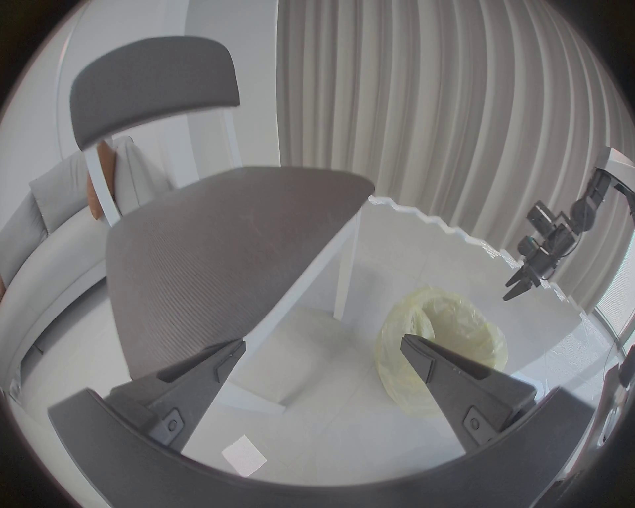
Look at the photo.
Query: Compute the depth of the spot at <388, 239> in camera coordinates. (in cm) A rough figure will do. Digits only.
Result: 103
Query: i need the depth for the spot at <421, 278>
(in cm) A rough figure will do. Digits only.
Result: 77
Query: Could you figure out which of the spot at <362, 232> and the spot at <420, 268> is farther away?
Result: spot at <362, 232>
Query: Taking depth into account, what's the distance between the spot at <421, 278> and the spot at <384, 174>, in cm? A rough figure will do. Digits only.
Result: 90
